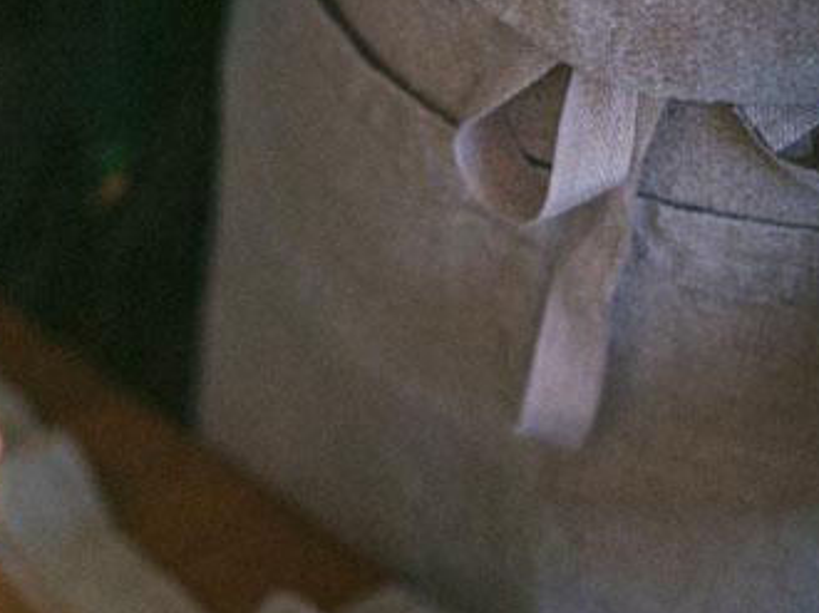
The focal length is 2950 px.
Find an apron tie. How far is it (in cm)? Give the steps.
Position in the image: (584, 212)
Edge pixels: (554, 63), (574, 445)
Size in the image = sqrt((574 - 554)^2 + (445 - 63)^2) = 383 px
True size: about 13.0 cm
Distance from the camera = focal length * true size / size in the image = 2950 * 13.0 / 383 = 100.1 cm
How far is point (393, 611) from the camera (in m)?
1.176
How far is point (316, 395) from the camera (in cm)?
124.1
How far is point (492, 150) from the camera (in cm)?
100.1
